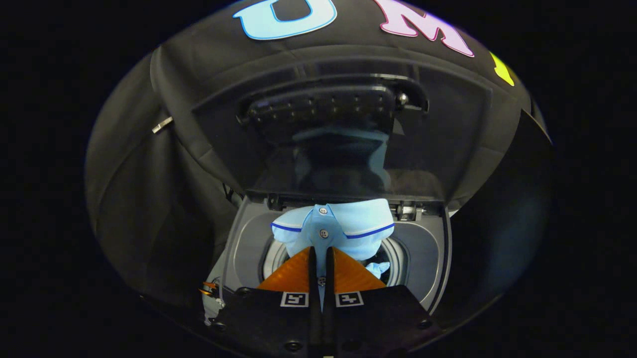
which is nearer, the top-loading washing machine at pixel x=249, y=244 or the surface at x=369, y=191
surface at x=369, y=191

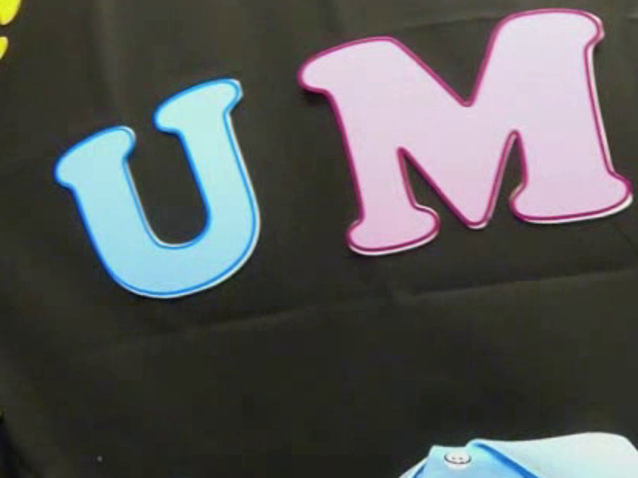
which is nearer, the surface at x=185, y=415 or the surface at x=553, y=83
surface at x=553, y=83

